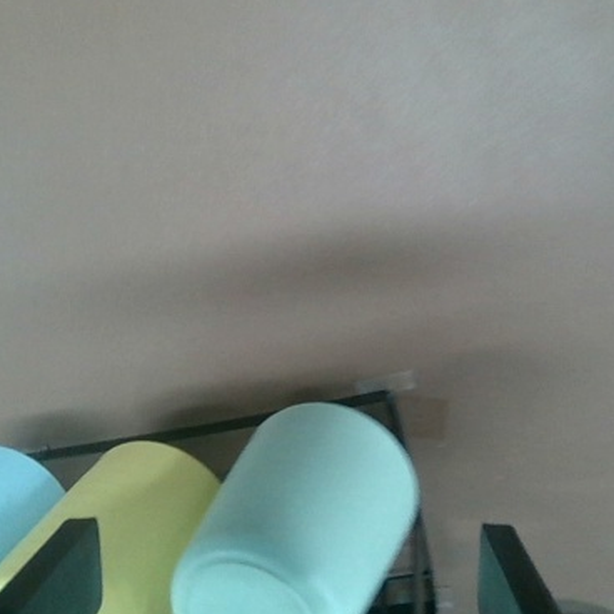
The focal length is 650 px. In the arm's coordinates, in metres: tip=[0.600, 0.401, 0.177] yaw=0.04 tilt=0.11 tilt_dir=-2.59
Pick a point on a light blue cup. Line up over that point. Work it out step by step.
Light blue cup: pixel (279, 574)
Spot straight below the gripper: (328, 424)
Offset right in the picture ≈ -0.009 m
Offset up in the picture ≈ -0.024 m
Picture right, in the arm's axes = (cos(yaw), sin(yaw)) = (cos(0.04), sin(0.04)) = (0.999, 0.040)
Picture up, in the arm's axes = (-sin(yaw), cos(yaw)) = (-0.040, 0.999)
Move = offset right × picture right + offset up × picture up = -0.009 × (0.999, 0.040) + (-0.024) × (-0.040, 0.999) = (-0.008, -0.024) m
Target = tip + move = (0.600, 0.401) + (-0.008, -0.024) = (0.592, 0.377) m
Distance to move = √((-0.008)² + (-0.024)²) = 0.025 m
Lined up to begin with (within 0.02 m)? 0.025 ≥ 0.02, so no
